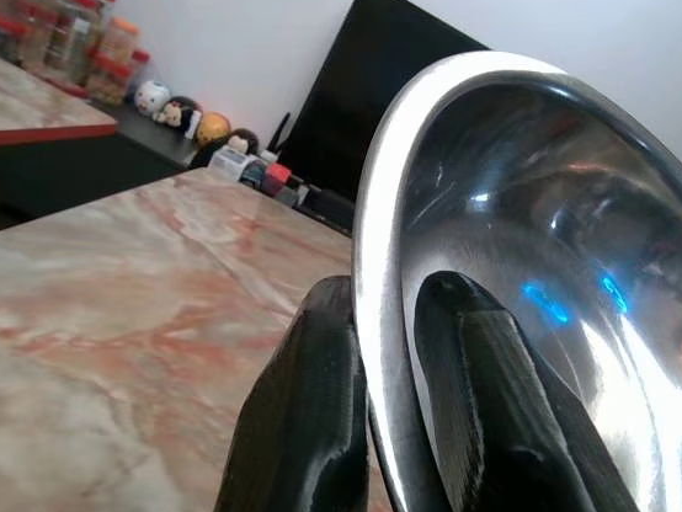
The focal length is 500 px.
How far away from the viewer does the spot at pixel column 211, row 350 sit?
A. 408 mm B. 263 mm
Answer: A. 408 mm
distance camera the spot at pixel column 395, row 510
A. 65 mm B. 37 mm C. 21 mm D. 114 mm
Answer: A. 65 mm
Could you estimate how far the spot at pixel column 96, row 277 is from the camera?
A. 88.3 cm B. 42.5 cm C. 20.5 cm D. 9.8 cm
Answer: B. 42.5 cm
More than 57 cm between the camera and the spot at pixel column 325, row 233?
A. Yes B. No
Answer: A. Yes
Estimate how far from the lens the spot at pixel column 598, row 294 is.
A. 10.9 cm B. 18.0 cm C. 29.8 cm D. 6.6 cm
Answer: B. 18.0 cm
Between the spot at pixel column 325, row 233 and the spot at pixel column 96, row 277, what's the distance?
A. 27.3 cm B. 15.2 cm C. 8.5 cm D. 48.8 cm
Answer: D. 48.8 cm
